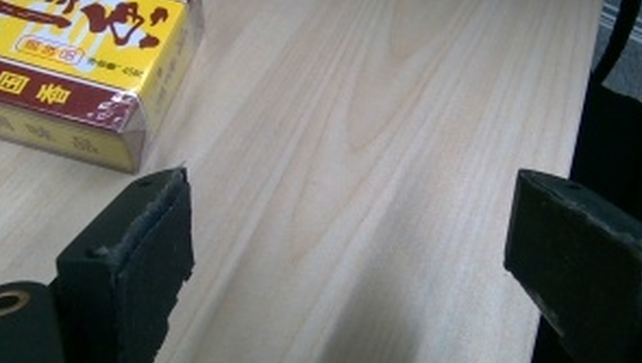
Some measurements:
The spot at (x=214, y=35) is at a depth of 6.4 inches.
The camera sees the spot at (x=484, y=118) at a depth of 6.6 inches.
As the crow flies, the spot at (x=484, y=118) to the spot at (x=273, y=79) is 2.9 inches.
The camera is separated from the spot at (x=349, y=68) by 6.6 inches.
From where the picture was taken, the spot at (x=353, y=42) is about 6.8 inches away.
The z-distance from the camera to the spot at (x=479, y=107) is 6.6 inches.
